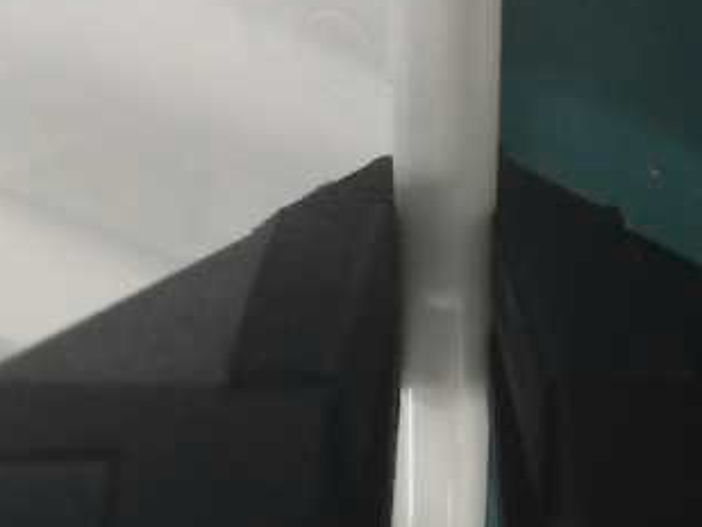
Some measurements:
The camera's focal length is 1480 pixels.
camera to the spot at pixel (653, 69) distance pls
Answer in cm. 16.6
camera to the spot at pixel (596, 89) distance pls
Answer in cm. 17.2
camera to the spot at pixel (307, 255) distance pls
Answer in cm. 11.5
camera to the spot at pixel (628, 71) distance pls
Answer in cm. 16.8
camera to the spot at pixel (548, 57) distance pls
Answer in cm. 17.2
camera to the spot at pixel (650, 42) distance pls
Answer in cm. 16.4
